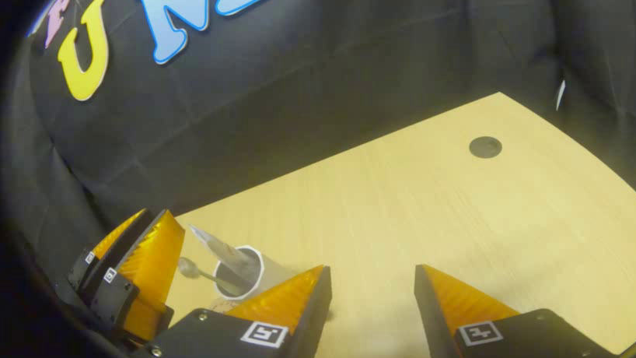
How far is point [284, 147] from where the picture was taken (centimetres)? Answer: Its depth is about 53.8 cm.
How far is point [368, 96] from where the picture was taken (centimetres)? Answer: Its depth is about 46.8 cm.
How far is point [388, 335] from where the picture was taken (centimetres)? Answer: Its depth is about 19.5 cm.
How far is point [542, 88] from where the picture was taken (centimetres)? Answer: Its depth is about 40.3 cm.
